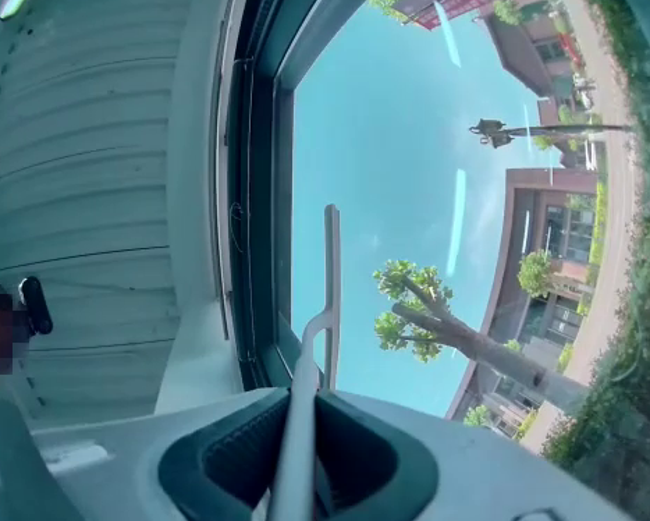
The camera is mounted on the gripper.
| the spot at 117,183 depth from viewpoint | 966 millimetres |
| the spot at 127,146 depth from viewpoint | 956 millimetres |
| the spot at 191,109 depth from viewpoint | 945 millimetres |
| the spot at 202,386 depth from viewpoint | 442 millimetres |
| the spot at 258,296 depth from viewpoint | 491 millimetres |
| the spot at 155,379 depth from viewpoint | 1204 millimetres |
| camera range to the spot at 131,339 | 1108 millimetres |
